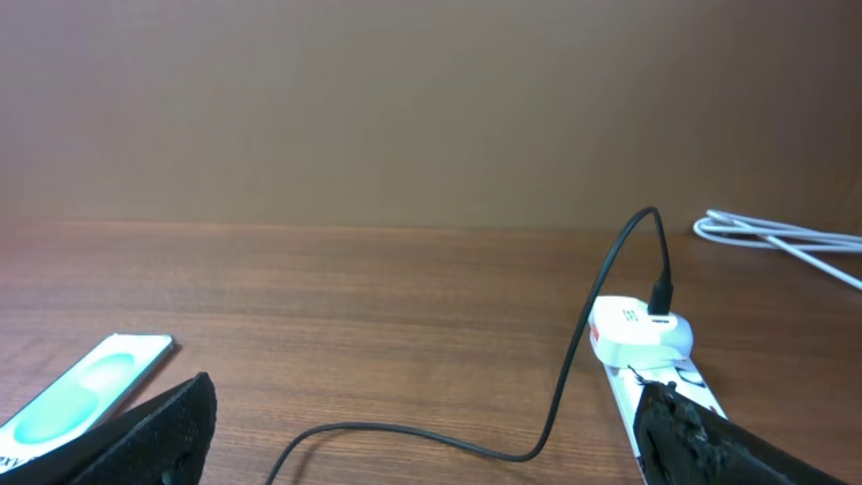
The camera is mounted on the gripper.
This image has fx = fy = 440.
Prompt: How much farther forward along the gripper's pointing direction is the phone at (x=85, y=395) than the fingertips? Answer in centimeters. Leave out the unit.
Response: 18.7

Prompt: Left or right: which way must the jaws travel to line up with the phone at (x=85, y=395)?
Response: left

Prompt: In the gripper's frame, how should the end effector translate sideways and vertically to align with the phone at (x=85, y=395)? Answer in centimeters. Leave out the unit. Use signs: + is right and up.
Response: -27.1, -18.2

